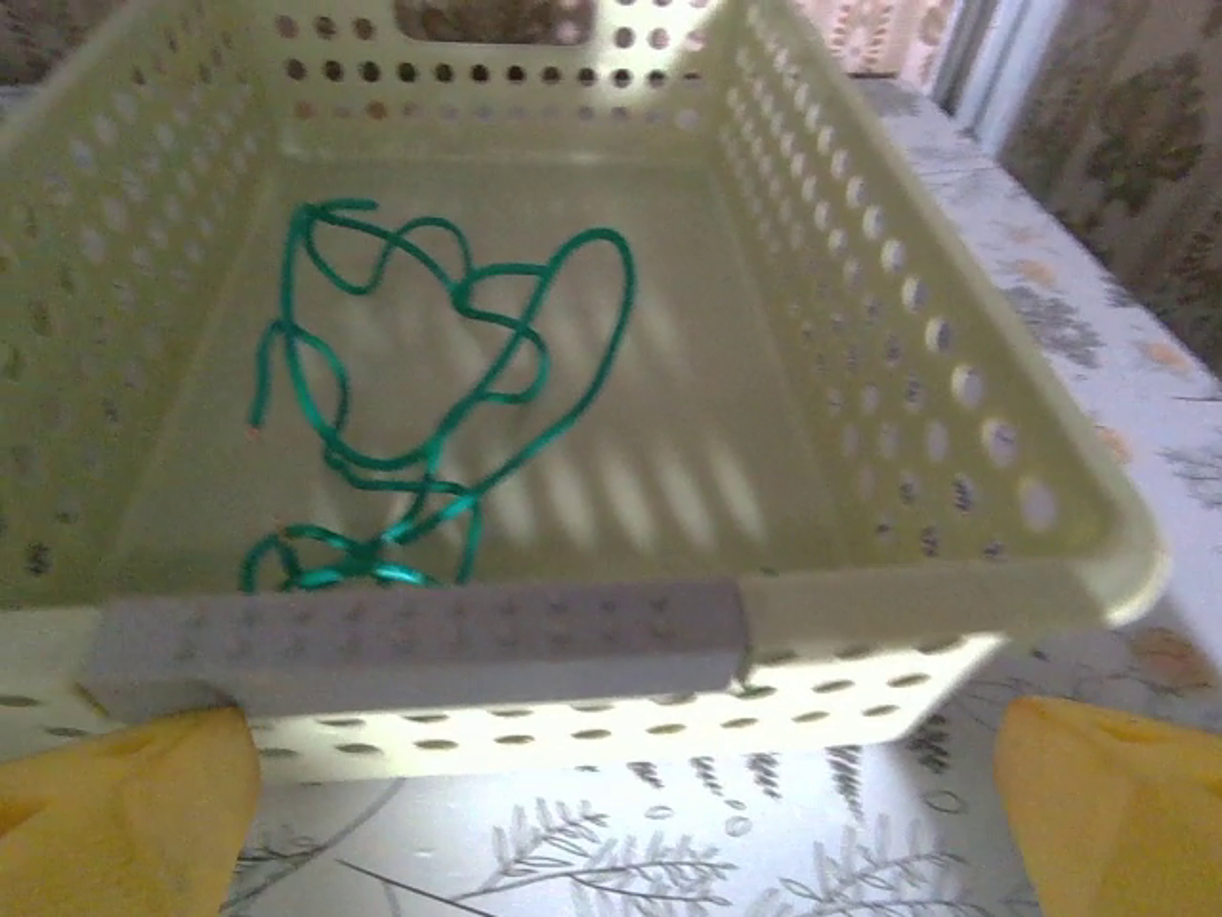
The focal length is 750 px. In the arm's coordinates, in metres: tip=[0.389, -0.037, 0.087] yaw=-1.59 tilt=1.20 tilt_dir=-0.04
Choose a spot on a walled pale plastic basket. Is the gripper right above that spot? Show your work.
Walled pale plastic basket: at (833, 463)
Where the gripper would land: (603, 892)
Error right in the image ≈ 0.062 m
Error up in the image ≈ 0.098 m
Image right, in the arm's axes = (cos(yaw), sin(yaw)) = (cos(-1.59), sin(-1.59)) = (-0.019, -1.000)
Image up, in the arm's axes = (-sin(yaw), cos(yaw)) = (1.000, -0.019)
Move = error right * image right + error up * image up = 0.062 * (-0.019, -1.000) + 0.098 * (1.000, -0.019) = (0.097, -0.064) m
New position = tip + move = (0.389, -0.037) + (0.097, -0.064) = (0.486, -0.101) m
Length of the move = sqrt(0.097^2 + (-0.064)^2) = 0.116 m
Lined up (within 0.02 m)? 0.116 >= 0.02, so no
